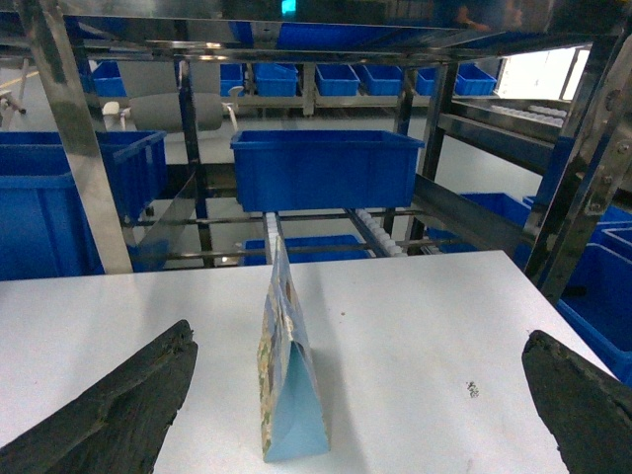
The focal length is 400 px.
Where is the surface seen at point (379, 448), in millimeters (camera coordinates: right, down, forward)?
(48, 181, 352)

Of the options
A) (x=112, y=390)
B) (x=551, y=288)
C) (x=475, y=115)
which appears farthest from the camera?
(x=475, y=115)

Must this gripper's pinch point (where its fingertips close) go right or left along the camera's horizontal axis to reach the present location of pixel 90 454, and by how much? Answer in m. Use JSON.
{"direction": "left", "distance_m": 0.047}

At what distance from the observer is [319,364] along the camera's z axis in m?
0.428

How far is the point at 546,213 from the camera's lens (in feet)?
2.021

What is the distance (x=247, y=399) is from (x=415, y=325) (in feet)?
0.711

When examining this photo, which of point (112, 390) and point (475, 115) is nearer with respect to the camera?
point (112, 390)

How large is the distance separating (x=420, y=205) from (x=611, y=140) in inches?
21.35

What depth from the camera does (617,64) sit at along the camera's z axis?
49.7 cm

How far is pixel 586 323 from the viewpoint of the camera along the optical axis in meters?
0.846

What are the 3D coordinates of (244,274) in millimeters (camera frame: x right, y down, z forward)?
(-113, 39, 552)

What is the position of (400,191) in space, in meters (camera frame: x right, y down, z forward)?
(0.193, -0.141, 1.018)

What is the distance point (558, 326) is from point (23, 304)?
0.668m

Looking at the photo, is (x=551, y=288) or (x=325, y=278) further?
(x=551, y=288)

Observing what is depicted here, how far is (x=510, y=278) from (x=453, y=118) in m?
0.662

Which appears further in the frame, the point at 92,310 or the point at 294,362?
the point at 92,310

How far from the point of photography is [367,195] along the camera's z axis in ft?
3.317

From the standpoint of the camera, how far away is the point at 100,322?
46.8 centimetres

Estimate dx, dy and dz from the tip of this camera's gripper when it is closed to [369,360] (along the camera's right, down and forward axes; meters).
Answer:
(0.040, 0.104, 0.334)

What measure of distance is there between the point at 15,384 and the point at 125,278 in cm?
17.1

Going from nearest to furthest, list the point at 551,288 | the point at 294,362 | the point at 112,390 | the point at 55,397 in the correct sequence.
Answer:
the point at 112,390, the point at 294,362, the point at 55,397, the point at 551,288

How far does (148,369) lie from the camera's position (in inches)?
3.10

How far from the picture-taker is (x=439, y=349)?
1.487 ft

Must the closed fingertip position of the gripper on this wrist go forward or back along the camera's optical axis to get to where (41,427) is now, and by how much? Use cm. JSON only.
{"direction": "back", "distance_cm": 3.6}

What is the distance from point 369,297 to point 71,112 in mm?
409

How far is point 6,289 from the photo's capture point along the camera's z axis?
1.659 ft

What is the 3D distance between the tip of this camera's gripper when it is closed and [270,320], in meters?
0.285
